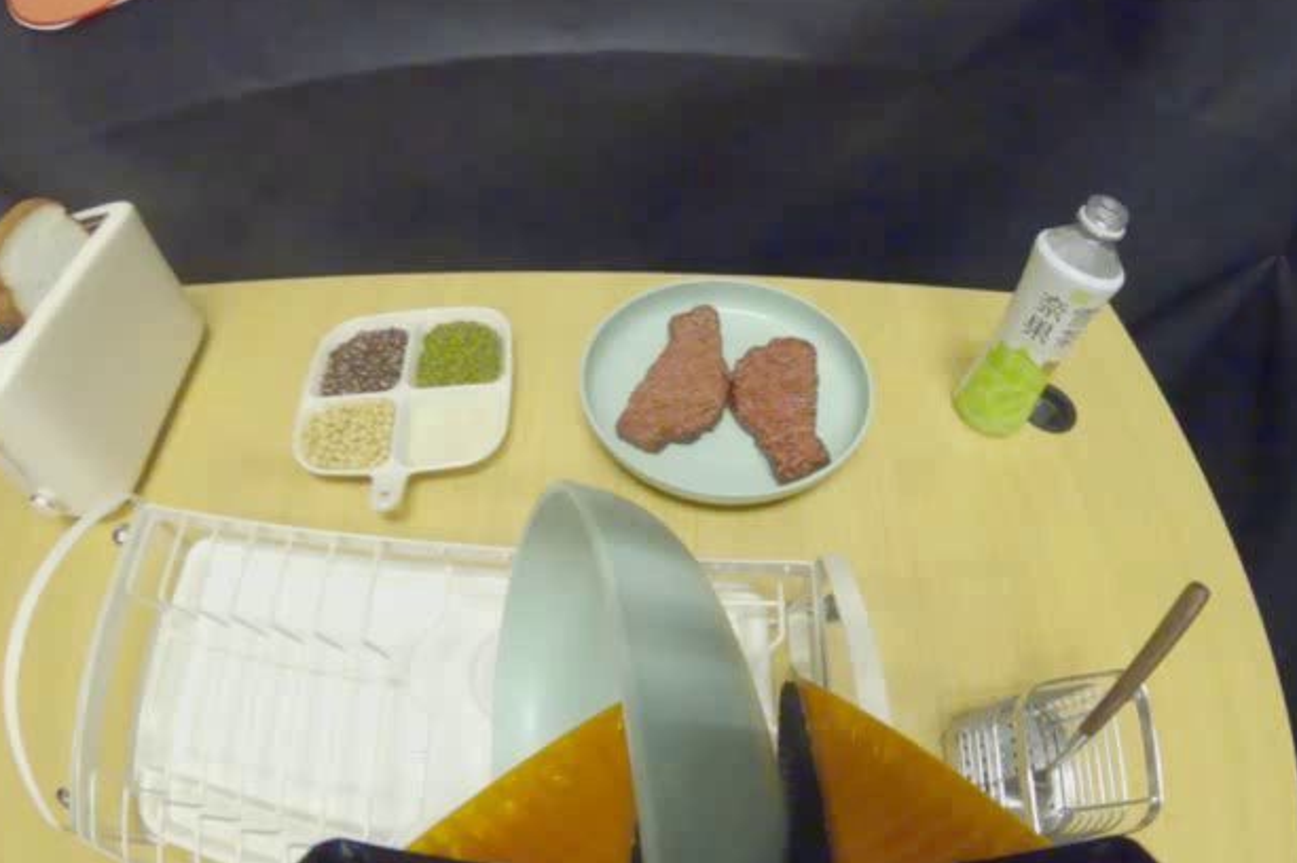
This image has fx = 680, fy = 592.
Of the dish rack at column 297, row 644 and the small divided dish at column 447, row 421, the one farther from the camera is the small divided dish.
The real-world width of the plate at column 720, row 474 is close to 0.21 meters.
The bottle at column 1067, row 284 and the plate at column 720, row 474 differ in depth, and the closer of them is the bottle.
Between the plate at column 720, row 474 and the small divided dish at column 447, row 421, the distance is 0.19 meters.
